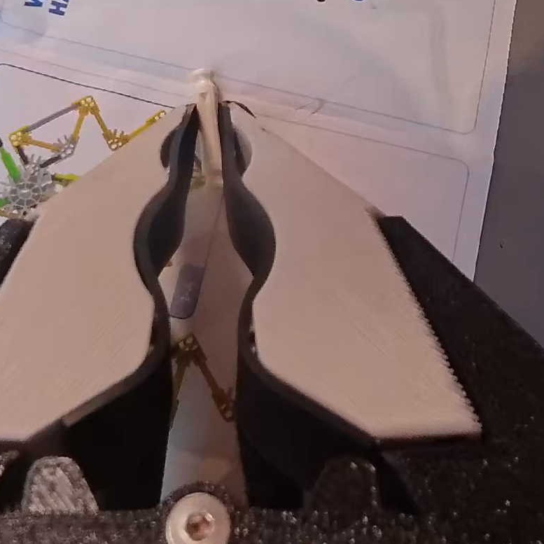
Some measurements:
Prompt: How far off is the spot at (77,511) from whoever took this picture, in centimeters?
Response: 6.0 cm

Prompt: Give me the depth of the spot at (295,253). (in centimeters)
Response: 9.1 cm

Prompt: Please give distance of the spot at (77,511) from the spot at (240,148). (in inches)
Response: 3.0 in

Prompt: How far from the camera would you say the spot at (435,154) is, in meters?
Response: 0.156 m

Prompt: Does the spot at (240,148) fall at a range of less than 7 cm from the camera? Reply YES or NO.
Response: NO

